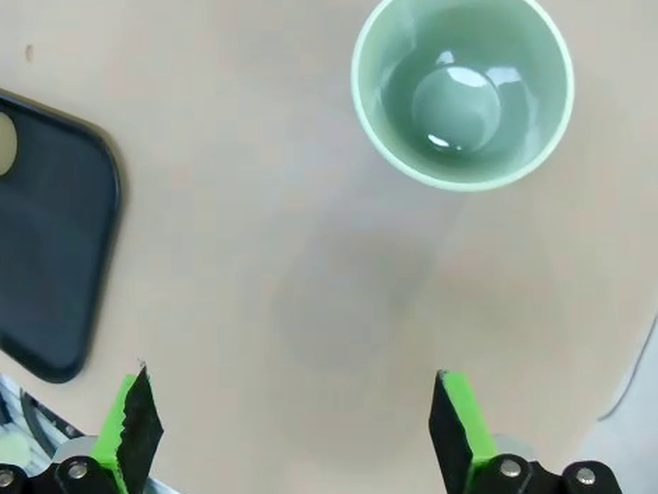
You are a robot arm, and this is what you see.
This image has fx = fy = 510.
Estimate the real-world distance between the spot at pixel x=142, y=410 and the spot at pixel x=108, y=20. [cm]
38.0 centimetres
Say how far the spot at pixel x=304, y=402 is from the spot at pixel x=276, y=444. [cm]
5.2 centimetres
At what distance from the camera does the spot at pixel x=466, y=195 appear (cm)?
34.3 centimetres
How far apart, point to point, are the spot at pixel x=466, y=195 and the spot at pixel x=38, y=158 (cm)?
37.6 centimetres
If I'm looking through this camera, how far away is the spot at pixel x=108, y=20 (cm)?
38.0 centimetres
